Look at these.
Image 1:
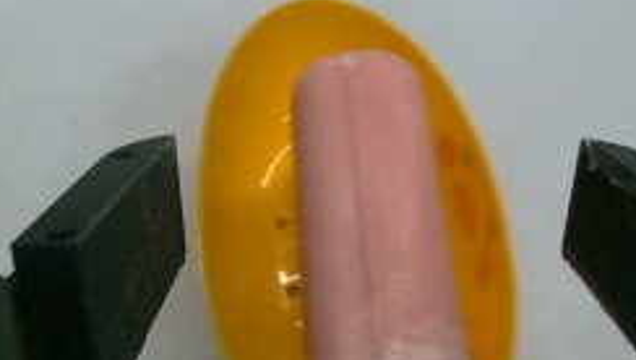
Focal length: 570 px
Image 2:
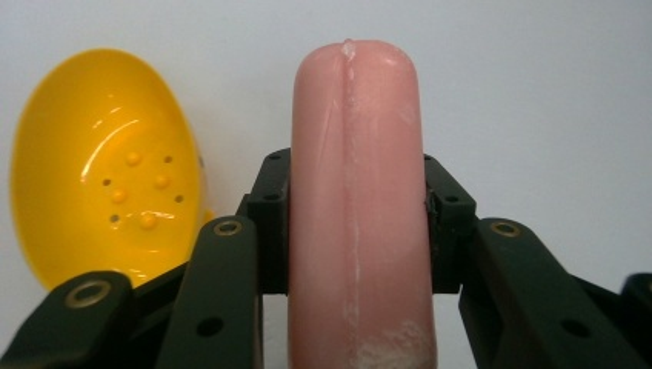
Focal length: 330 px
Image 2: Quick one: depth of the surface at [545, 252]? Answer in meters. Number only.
0.068
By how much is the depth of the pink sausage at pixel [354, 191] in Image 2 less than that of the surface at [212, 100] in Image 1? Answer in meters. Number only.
0.064
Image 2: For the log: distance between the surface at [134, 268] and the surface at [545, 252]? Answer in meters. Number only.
0.165
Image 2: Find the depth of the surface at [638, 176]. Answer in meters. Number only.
0.223
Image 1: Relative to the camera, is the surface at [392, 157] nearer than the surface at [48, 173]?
yes
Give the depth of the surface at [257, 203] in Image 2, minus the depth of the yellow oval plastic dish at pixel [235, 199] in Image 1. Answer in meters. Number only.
-0.069
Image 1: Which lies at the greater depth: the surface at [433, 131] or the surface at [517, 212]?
surface at [517, 212]
